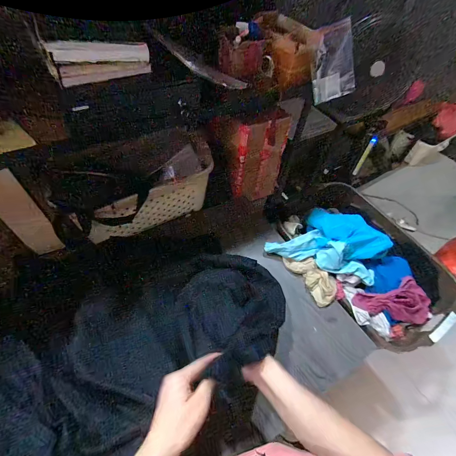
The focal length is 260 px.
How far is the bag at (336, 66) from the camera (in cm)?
75.0
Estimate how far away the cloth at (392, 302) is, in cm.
71.9
